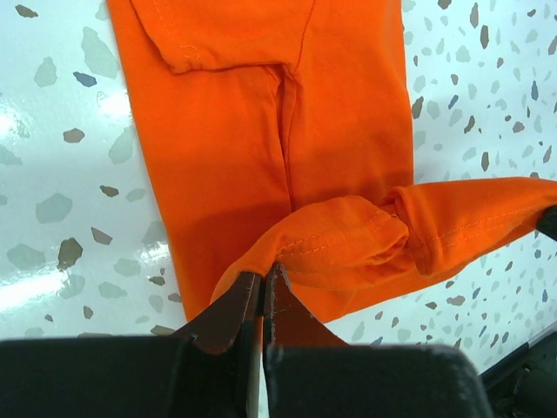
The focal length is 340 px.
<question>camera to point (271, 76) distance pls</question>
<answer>8.5 in.</answer>
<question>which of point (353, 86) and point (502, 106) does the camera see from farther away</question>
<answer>Point (502, 106).</answer>
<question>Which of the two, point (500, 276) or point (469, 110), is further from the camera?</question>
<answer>Point (500, 276).</answer>
